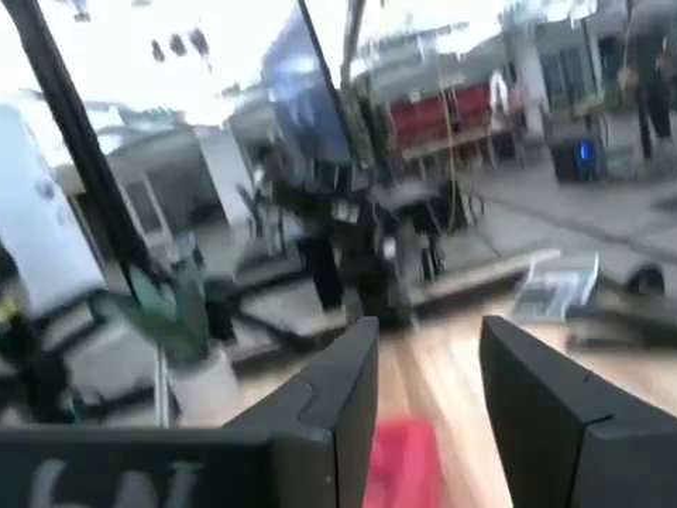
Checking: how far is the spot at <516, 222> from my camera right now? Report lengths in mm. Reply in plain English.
Measured from the camera, the spot at <516, 222> is 3295 millimeters away.
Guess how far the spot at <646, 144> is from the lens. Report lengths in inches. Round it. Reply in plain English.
The distance from the camera to the spot at <646, 144> is 138 inches.
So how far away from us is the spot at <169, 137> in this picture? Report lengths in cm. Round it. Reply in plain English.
In camera coordinates, the spot at <169, 137> has a depth of 423 centimeters.
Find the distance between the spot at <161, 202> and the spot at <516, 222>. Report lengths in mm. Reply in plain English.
The spot at <161, 202> and the spot at <516, 222> sit about 3153 millimeters from each other.
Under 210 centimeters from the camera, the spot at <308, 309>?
yep
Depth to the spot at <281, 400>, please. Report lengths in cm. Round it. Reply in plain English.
Along the camera's viewing axis, the spot at <281, 400> is 7 centimeters out.
